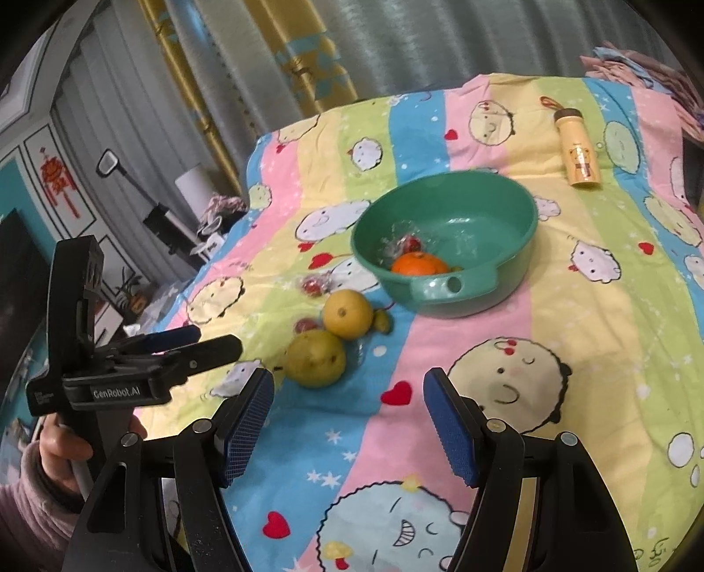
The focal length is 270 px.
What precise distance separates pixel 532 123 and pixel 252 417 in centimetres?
58.8

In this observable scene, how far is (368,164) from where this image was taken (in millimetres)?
550

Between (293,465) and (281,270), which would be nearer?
(293,465)

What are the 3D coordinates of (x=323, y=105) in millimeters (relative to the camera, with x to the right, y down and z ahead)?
(-98, -726, 818)

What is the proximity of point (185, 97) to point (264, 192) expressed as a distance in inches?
35.95

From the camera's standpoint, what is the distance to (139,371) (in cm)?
10.1

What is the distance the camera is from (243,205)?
0.905m

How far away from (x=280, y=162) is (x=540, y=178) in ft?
2.007

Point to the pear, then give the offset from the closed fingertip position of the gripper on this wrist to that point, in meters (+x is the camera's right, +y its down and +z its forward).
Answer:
(315, 359), offset (-0.031, 0.015, 0.104)

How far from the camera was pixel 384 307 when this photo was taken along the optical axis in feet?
1.009

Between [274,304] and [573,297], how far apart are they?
0.388m

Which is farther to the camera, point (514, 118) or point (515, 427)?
point (514, 118)

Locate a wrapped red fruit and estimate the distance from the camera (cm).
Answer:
[411,242], 32.4 cm

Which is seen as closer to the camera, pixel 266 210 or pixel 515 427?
pixel 515 427

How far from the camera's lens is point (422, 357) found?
24.1 cm

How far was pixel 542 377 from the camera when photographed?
0.172m

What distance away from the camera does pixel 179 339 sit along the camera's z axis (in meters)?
0.218

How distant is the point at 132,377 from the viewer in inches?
3.88

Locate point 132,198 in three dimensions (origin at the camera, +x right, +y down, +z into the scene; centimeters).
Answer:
(-150.6, -71.3, 133.1)

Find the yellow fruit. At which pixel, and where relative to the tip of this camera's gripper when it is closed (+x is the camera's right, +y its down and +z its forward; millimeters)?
(348, 313), offset (-3, -24, 129)

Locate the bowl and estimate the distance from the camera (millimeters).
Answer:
(492, 211), 303 millimeters

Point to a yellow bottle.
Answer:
(578,154)
